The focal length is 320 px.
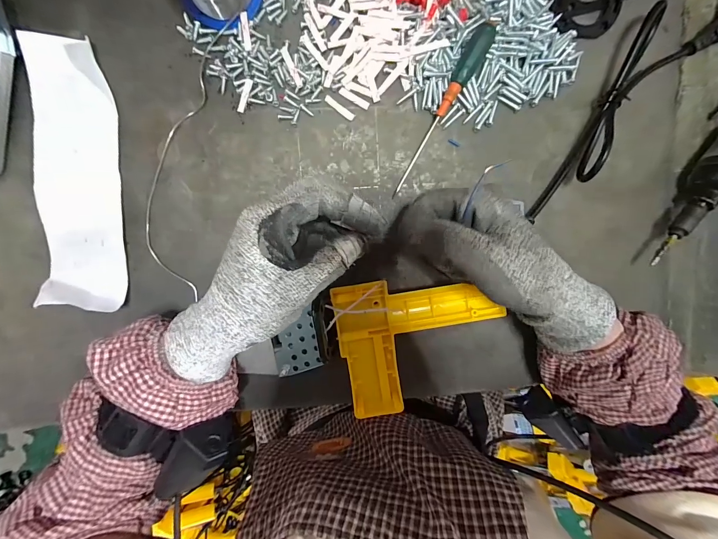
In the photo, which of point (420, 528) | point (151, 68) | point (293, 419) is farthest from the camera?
point (293, 419)

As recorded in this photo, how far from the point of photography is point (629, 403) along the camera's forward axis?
0.812 ft

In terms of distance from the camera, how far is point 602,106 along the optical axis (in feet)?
0.894

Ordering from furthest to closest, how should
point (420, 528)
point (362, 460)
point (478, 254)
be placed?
1. point (362, 460)
2. point (420, 528)
3. point (478, 254)

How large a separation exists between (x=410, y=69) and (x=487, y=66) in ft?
0.217

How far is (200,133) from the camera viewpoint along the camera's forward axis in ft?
0.886

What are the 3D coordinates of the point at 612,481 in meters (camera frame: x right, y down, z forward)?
(0.214, 0.179, 0.271)

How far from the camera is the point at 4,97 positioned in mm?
246

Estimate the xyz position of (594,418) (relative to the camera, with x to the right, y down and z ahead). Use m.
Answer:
(0.196, 0.124, 0.267)

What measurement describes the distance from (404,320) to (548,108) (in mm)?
225

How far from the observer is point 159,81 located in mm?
263

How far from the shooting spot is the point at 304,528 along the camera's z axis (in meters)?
0.238

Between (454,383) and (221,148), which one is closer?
(221,148)

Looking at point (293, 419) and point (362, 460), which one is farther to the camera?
point (293, 419)

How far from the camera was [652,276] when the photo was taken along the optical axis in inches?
11.97

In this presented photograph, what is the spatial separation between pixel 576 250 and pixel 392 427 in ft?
0.812

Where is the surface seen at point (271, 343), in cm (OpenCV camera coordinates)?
(-7.5, 6.3, 27.3)

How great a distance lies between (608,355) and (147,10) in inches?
17.20

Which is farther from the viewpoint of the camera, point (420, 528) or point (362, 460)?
point (362, 460)

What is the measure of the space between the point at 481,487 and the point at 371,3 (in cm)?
39.4

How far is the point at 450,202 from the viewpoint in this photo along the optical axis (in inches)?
8.42

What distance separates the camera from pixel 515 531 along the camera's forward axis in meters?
0.225

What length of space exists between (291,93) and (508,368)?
1.040 ft
